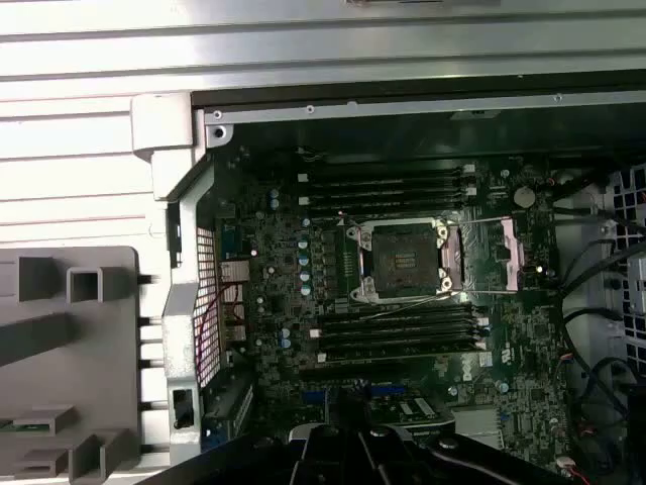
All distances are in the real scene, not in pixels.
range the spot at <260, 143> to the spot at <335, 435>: 0.22 m
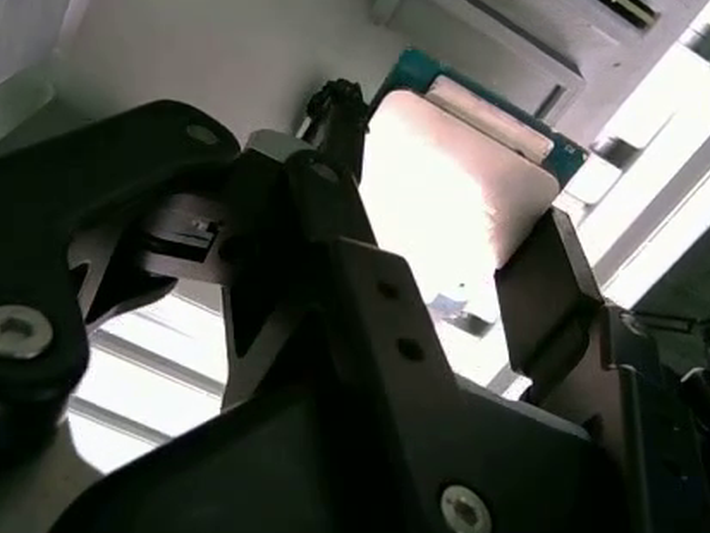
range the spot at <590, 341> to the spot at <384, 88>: 0.06 m
